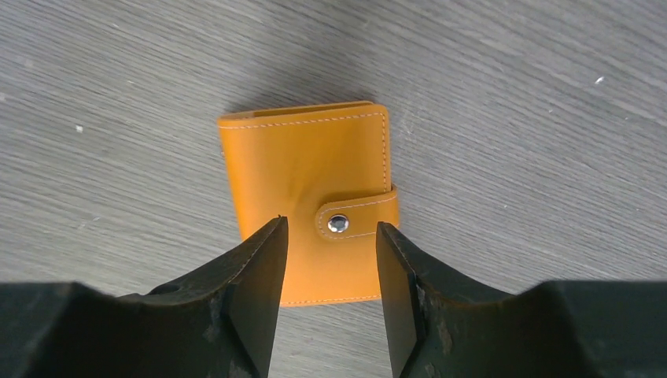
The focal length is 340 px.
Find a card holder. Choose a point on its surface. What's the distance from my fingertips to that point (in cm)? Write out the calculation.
Where the fingertips would meet: at (328, 228), depth ≈ 14.9 cm
Card holder: at (307, 153), depth ≈ 14.9 cm
Ahead = object depth - fingertip depth = 14.9 - 14.9 = 0.0 cm
Right of the fingertips ≈ -0.9 cm
Down from the fingertips ≈ -3.3 cm
Straight-line distance = √(ahead² + right² + down²) = √(0.0² + (-0.9)² + (-3.3)²) = 3.4 cm
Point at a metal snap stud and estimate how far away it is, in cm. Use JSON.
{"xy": [339, 224], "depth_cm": 15.9}
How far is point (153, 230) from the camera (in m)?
0.19
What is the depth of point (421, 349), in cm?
7.1
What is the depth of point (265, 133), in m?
0.14
